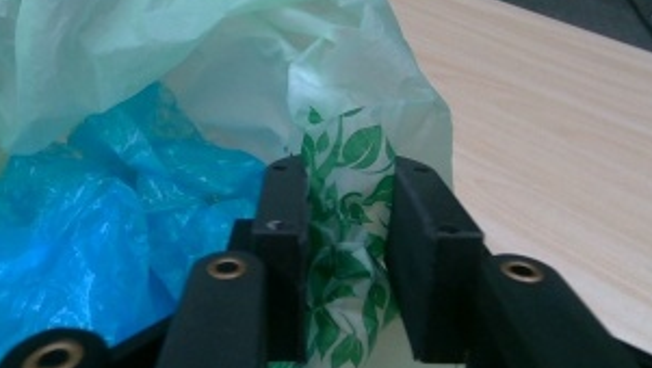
Which has more distance from the camera: pixel 598,50 or the green bag near 111,18? Format: JSON
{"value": "pixel 598,50"}
Pixel 572,215 vs pixel 369,265: how much deeper into the scene is the first? Use cm. Format: JSON
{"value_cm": 18.4}
What's the distance from my viewpoint to pixel 401,152? Use cm. Format: JSON
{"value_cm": 9.7}
What's the spatial distance between the green bag near 111,18 and pixel 109,55? Use cm. Format: JSON
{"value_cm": 1.1}
How far from the camera would you say pixel 627,226 is? Use cm. Format: JSON
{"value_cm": 27.2}
Estimate how far from the lens pixel 109,55 is. Use cm. Format: JSON
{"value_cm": 13.5}
How far is pixel 473,68 from me, looking through this camera? Use cm. Format: JSON
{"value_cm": 34.3}
Please give distance of pixel 598,50 from pixel 473,68. Use cm. Format: JSON
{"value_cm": 9.4}
